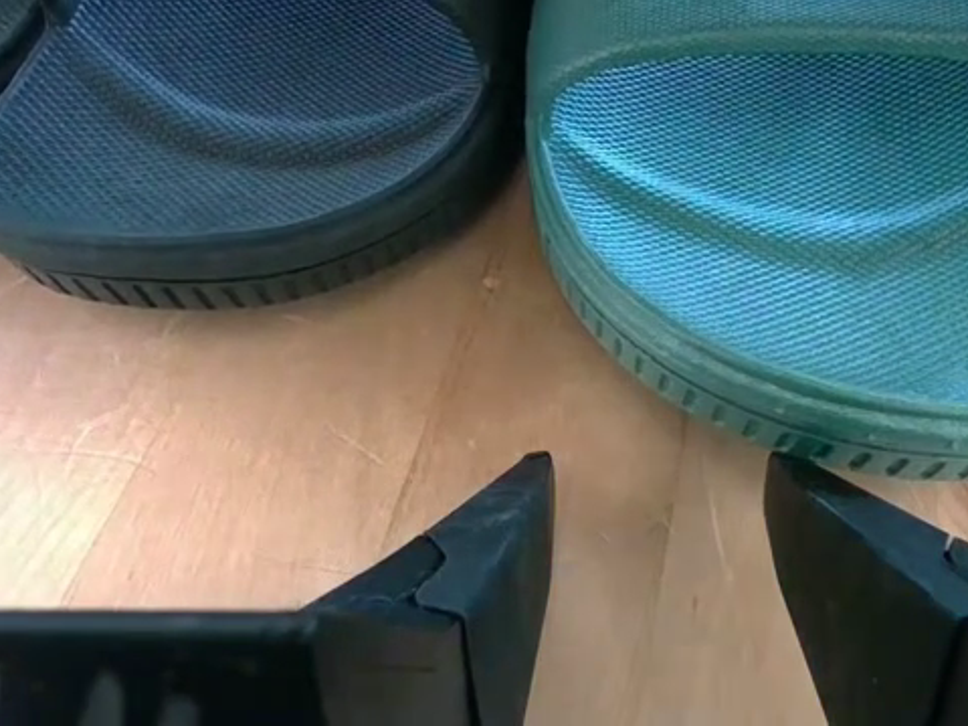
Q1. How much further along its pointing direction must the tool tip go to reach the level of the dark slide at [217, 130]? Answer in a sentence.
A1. The axial distance from the jaws to the dark slide at [217, 130] is 1.3in.

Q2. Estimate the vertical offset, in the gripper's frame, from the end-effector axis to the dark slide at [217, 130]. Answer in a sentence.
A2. In the wrist view, the vertical jog that puts the tool tip in line with the dark slide at [217, 130] is 2.2in up.

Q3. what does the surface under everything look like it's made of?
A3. wood

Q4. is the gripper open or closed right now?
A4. it's open

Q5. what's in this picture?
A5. a dark slide sandal and a green one sit side by side on a wooden surface, with a black gripper's jaws in front of them.

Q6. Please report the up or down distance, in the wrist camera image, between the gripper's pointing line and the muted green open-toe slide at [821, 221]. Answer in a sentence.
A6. The up/down offset of the muted green open-toe slide at [821, 221] from the tool axis, in the gripper's frame, is 1.6in up.

